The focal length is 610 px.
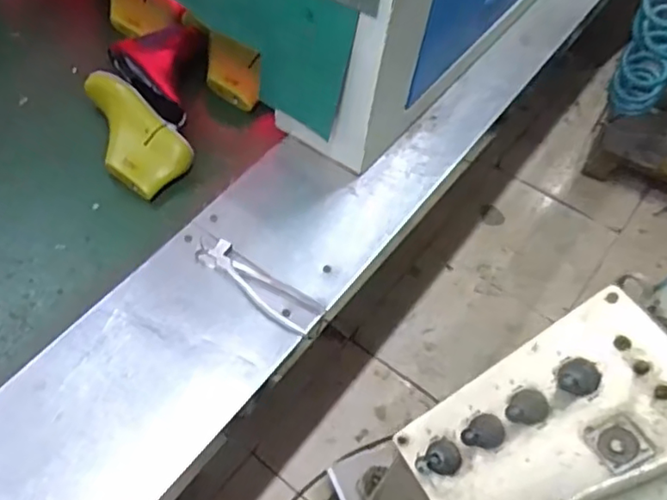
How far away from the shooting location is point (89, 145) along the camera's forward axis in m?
0.990

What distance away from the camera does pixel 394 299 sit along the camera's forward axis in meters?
1.770

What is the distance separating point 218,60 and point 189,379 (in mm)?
621

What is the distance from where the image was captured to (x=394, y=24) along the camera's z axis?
0.768 meters

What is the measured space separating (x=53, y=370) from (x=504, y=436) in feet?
1.839

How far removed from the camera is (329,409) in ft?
4.975

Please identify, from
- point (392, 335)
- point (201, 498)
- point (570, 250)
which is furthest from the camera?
point (570, 250)

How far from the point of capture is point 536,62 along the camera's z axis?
1.191 meters

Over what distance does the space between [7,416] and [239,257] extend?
354 mm

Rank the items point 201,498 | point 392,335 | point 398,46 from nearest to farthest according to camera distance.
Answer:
point 398,46 → point 201,498 → point 392,335

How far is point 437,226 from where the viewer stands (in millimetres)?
1992

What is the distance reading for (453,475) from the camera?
0.805 metres

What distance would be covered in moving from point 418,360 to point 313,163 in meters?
0.864

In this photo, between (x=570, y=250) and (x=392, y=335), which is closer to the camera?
(x=392, y=335)

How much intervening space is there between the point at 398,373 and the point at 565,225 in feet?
2.651

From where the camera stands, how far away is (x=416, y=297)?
1.794 meters

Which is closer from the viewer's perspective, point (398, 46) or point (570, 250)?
point (398, 46)

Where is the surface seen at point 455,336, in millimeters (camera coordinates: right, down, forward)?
(320, 234, 1725)

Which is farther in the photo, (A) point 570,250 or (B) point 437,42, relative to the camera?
(A) point 570,250

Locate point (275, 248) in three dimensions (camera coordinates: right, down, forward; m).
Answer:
(-0.081, -0.002, 0.841)

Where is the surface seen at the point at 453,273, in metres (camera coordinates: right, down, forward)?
(0.343, 0.070, 1.881)

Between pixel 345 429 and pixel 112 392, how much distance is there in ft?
2.931

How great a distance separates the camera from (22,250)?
824 mm
